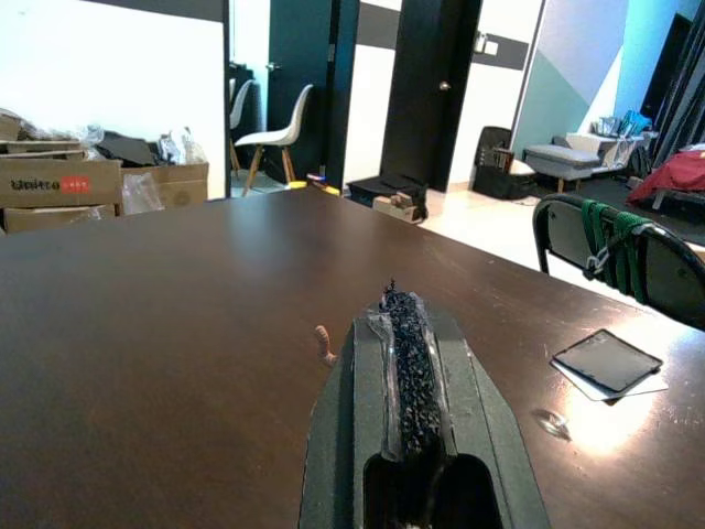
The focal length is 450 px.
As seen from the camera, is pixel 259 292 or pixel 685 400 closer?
pixel 685 400

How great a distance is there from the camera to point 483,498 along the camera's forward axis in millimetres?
65

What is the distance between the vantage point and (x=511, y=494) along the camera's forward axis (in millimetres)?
63

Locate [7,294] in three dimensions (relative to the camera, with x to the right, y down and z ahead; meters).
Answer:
(-0.308, 0.029, 0.395)

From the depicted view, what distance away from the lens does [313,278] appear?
0.48 metres

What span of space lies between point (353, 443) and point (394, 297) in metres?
0.04

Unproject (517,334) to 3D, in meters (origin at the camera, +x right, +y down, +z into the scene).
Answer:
(0.152, 0.068, 0.417)

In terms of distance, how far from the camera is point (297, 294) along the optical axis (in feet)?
1.46

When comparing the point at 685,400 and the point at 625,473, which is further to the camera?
the point at 685,400

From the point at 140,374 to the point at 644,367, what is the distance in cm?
40.6

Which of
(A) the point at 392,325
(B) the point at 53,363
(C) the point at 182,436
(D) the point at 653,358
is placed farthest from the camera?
(D) the point at 653,358

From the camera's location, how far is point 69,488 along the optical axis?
9.23 inches

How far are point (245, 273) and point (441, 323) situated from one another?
40.6 centimetres

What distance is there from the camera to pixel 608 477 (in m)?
0.28

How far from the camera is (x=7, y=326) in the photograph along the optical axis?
0.35m

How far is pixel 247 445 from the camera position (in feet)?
0.89

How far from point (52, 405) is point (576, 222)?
81.3 centimetres

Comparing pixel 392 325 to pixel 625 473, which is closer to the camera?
pixel 392 325

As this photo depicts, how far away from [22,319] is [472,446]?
415 mm

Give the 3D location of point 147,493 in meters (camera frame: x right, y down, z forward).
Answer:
(-0.110, 0.123, 0.236)

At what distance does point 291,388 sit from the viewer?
0.32 metres

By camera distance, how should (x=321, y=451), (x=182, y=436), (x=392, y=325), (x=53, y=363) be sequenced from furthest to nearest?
(x=53, y=363)
(x=182, y=436)
(x=392, y=325)
(x=321, y=451)

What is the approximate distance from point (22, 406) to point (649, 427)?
42.3cm
